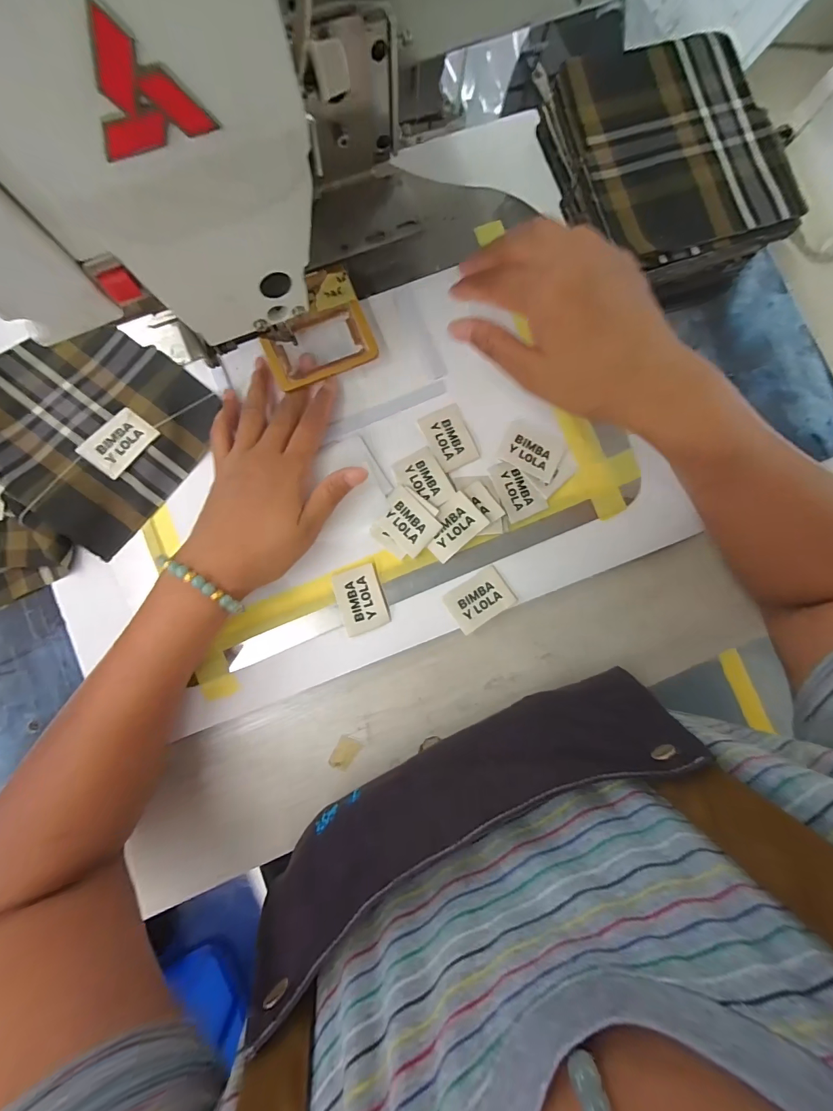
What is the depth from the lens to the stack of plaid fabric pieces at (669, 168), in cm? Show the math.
Edges: (624, 50), (714, 287)
Real size across the view ~ 20.4 cm
Apparent size = sqrt((714 - 624)**2 + (287 - 50)**2) = 254 px
Focal length ~ 410 px
Depth = focal length * real size / apparent size = 410 * 20.4 / 254 = 32.9 cm
